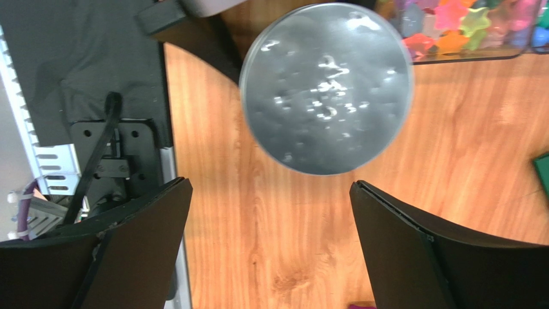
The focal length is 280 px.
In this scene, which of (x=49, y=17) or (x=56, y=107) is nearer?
(x=49, y=17)

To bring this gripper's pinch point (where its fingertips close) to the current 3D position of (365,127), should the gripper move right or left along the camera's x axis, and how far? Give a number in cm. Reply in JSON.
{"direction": "right", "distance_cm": 4.9}

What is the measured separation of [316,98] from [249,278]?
0.241 meters

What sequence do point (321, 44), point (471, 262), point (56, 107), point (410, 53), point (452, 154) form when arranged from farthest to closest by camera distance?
point (452, 154) > point (56, 107) > point (410, 53) > point (321, 44) > point (471, 262)

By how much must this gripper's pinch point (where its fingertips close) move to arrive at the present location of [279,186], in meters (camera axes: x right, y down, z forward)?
(0.009, 0.015, 0.117)

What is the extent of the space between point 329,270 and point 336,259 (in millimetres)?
17

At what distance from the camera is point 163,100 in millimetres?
235

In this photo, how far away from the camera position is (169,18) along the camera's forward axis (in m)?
0.120

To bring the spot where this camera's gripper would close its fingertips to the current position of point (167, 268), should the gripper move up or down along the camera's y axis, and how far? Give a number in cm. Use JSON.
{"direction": "down", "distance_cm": 3.2}

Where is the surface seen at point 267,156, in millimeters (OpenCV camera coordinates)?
(-4, 3, 256)

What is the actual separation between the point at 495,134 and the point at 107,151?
34.7 cm

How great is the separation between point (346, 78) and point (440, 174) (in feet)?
0.620

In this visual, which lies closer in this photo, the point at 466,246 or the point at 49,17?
the point at 466,246

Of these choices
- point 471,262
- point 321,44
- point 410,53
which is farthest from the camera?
point 410,53

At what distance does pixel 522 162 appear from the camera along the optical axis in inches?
10.21

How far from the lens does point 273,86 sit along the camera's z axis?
0.134 metres

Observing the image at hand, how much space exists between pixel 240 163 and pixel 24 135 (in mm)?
191

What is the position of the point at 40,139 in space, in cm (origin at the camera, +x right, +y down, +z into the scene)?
(-20.3, -1.2, 24.2)

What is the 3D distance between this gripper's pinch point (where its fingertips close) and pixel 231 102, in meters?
0.112

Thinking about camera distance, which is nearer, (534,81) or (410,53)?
(410,53)

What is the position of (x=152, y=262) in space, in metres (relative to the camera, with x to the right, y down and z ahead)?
(-0.045, 0.042, 0.104)

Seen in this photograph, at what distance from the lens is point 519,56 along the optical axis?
22.7 centimetres

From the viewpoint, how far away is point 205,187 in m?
0.266

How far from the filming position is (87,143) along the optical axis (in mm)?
238

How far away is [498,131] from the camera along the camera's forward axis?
249 mm

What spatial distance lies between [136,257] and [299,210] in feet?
0.652

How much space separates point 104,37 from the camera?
0.707 feet
